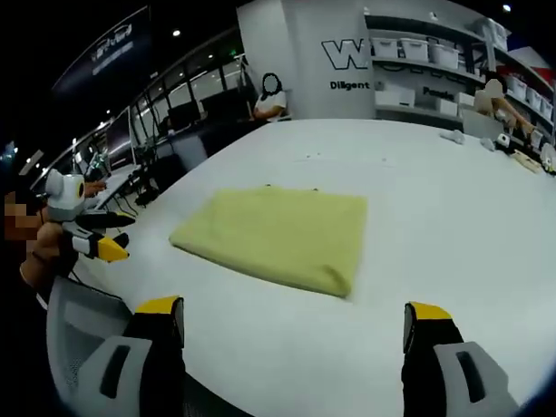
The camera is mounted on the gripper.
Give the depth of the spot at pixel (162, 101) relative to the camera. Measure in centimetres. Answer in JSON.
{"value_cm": 384.5}

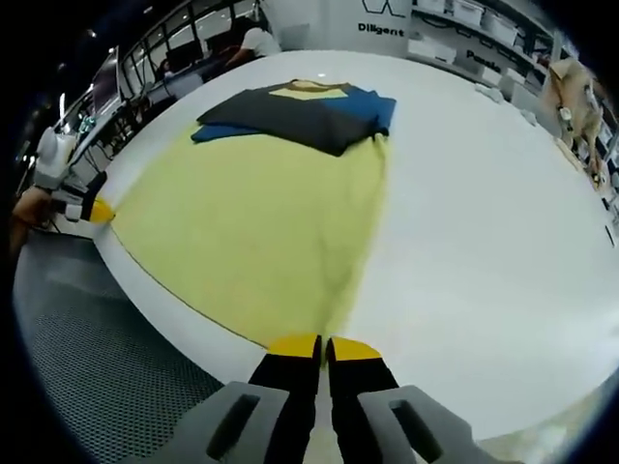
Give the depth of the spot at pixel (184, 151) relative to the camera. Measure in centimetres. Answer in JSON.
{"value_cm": 24.0}

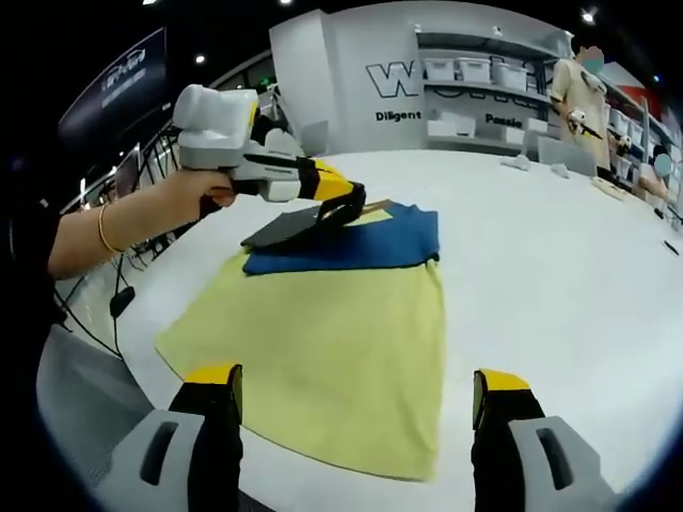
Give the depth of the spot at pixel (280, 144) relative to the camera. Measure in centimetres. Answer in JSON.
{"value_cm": 189.1}

